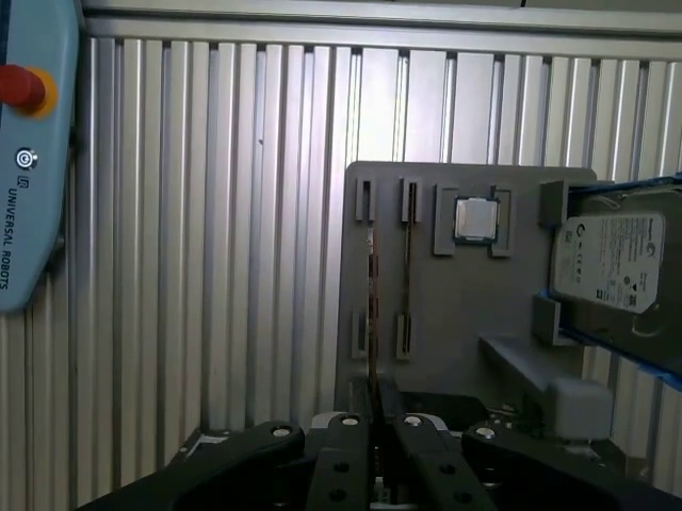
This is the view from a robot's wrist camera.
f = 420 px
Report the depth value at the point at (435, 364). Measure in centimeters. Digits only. 36
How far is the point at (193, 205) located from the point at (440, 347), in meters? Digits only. 0.24
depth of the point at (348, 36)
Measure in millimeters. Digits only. 342
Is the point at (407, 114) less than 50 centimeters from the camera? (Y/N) Y
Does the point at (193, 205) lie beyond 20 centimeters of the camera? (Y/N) Y
